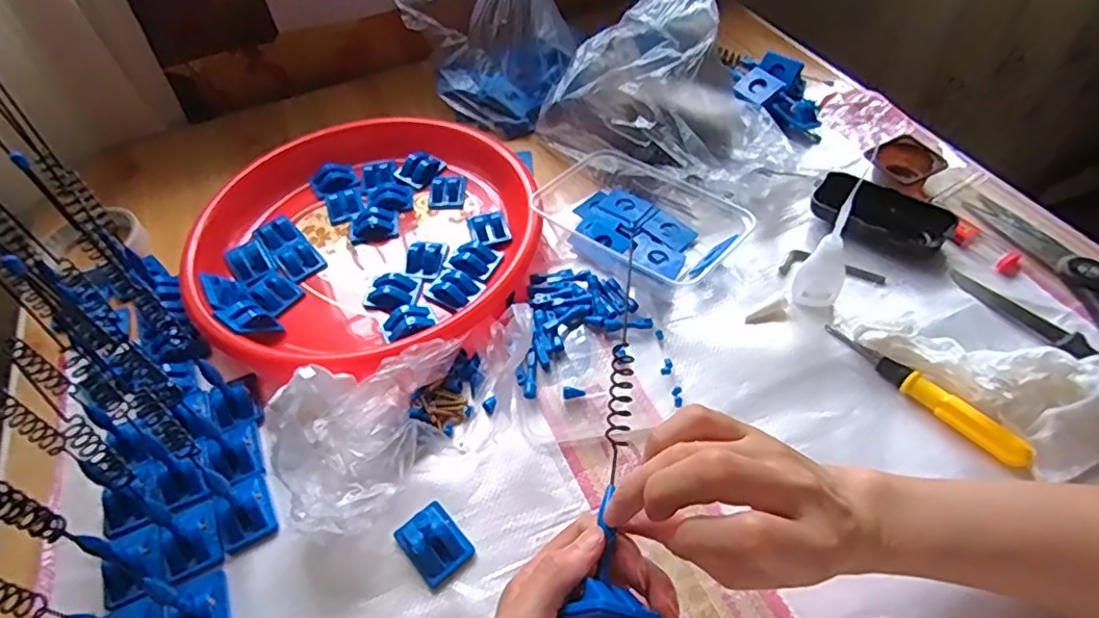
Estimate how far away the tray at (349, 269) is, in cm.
55.2
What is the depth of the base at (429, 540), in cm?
38.3
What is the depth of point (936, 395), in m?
0.42
